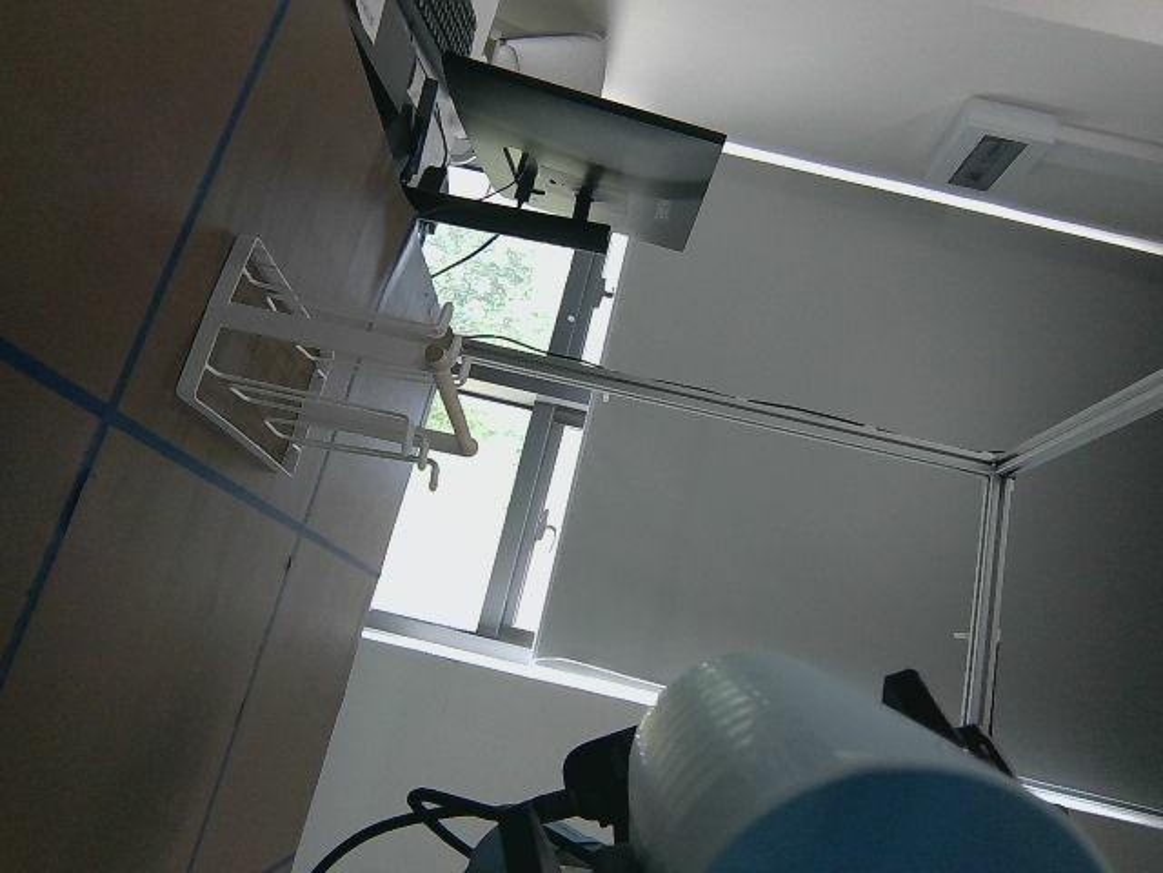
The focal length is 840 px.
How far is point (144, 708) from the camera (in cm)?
64.8
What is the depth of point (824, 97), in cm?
245.0
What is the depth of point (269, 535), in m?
0.822
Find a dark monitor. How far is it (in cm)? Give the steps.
Location: (615, 164)
Edges: (461, 121), (703, 193)
Apparent size = √((703 − 461)² + (193 − 121)²) = 252 px
Real size ≈ 31.1 cm
Distance from the camera = focal length × real size / apparent size = 840 × 31.1 / 252 = 103.7 cm
